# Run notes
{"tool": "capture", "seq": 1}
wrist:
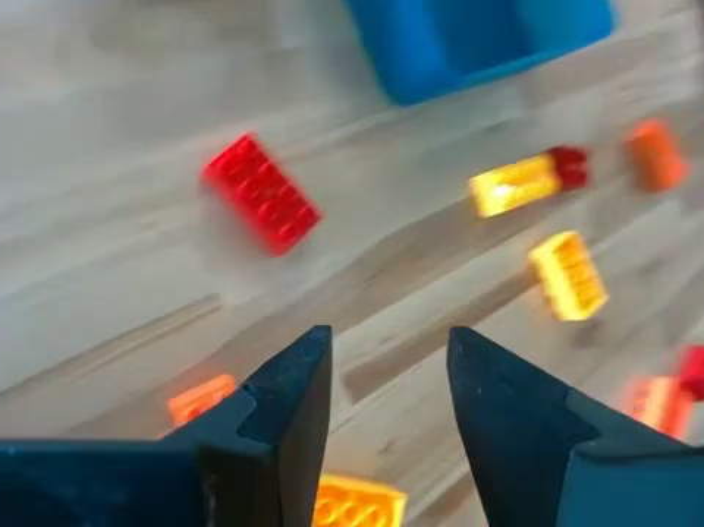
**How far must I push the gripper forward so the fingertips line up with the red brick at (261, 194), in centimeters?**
16.4

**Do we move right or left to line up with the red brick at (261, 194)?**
left

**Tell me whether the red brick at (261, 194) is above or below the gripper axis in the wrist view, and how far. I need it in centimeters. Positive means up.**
+0.4

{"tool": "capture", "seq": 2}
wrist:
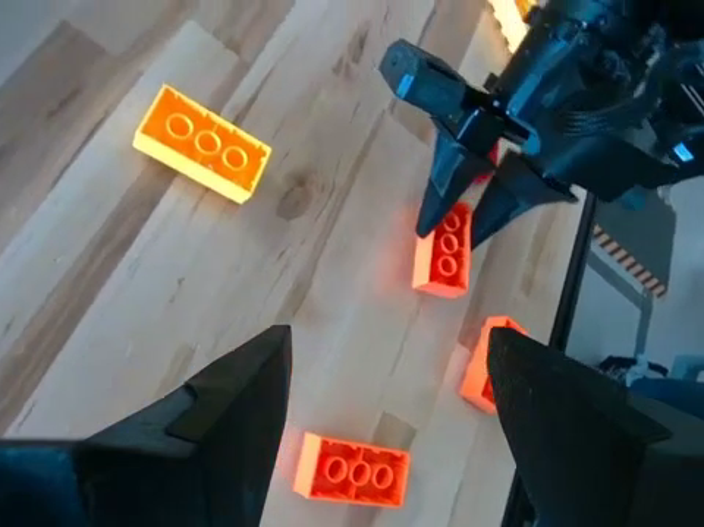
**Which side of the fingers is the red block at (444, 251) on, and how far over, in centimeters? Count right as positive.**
+5.0

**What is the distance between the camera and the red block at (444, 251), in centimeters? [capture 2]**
32.5

